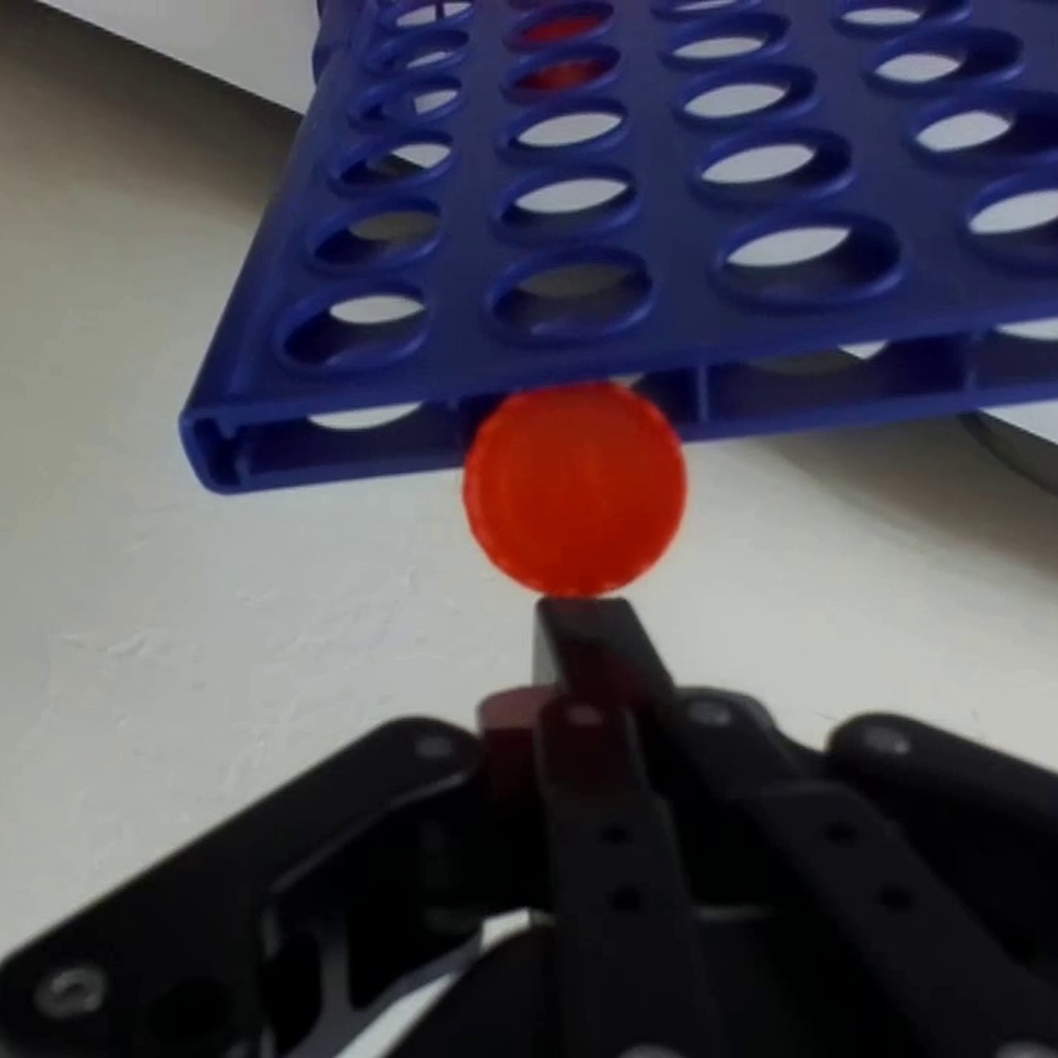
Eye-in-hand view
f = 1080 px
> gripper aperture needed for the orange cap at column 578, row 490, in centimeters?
3.1
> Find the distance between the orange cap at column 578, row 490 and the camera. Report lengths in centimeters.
15.0
